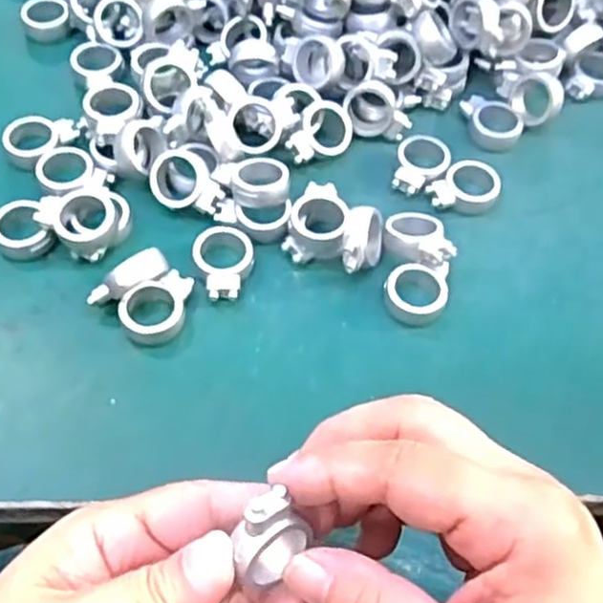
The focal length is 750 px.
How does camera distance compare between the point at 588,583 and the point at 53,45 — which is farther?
the point at 53,45

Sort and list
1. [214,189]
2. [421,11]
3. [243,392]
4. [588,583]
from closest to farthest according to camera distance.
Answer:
[588,583] → [243,392] → [214,189] → [421,11]

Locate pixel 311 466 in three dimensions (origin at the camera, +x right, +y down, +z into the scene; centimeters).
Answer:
(0.3, 4.6, 20.8)

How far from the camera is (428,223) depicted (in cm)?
32.9

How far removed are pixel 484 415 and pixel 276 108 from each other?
16.8cm

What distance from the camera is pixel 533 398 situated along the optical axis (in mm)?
301

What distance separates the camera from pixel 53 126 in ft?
1.166

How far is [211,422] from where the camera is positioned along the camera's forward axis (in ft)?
0.948

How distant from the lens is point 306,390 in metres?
0.296

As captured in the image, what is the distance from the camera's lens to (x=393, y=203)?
0.351 meters

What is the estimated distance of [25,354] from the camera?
11.93 inches

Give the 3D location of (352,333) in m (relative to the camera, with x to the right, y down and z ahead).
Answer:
(0.021, 0.013, 0.309)

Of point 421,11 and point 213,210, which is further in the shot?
point 421,11

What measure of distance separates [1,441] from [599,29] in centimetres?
35.0

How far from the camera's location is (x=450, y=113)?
1.267ft

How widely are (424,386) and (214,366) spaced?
8.5cm

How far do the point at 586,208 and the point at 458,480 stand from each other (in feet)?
0.695

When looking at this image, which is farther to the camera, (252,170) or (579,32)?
(579,32)

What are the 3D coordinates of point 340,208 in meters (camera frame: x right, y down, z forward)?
(0.017, -0.040, 0.322)

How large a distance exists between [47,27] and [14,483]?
0.250 meters

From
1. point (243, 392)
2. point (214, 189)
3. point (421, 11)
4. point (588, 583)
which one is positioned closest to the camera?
point (588, 583)

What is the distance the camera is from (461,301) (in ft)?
1.057

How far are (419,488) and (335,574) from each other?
34 millimetres
